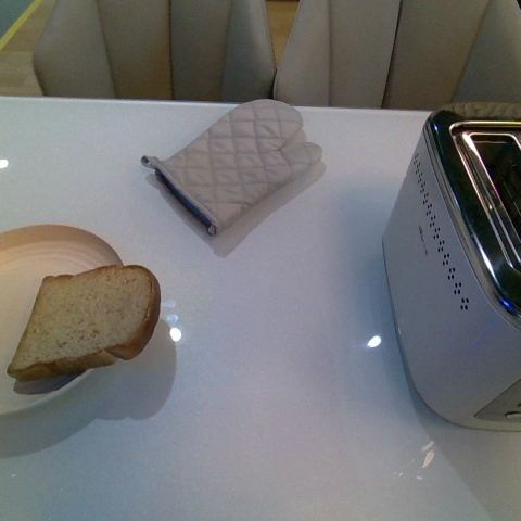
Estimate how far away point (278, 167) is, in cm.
58.1
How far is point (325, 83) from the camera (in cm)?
84.0
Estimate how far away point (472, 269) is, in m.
0.290
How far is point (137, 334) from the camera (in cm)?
38.4
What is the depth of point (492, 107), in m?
0.405
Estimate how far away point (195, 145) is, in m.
0.615
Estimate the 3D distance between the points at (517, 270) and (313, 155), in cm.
37.8
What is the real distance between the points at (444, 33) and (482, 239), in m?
0.621
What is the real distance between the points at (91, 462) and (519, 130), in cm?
48.8
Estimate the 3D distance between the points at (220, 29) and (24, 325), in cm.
68.4
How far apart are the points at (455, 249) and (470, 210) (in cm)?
3.2
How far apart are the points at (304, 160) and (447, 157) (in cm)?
26.3
